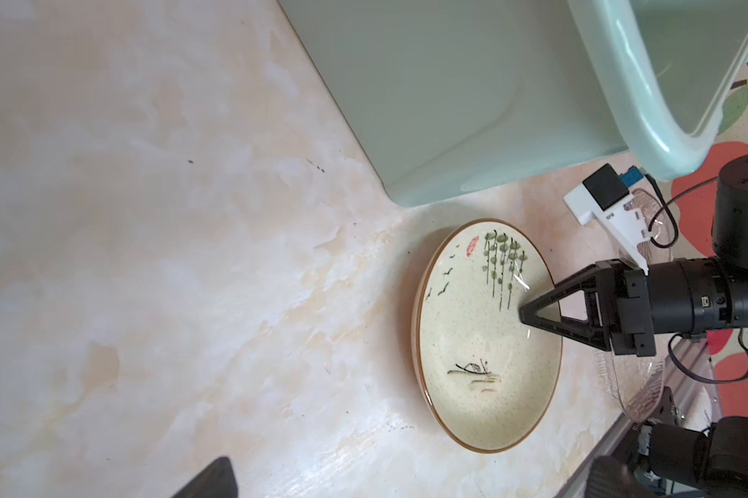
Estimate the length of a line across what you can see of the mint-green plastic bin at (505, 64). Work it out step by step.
Actual span ≈ 24.1 cm
Edge pixels: (322, 76), (735, 76)
Span in the image = 735 - 322 = 413 px
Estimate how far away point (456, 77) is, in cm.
18.1
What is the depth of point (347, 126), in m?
0.272
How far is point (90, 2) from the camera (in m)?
0.189
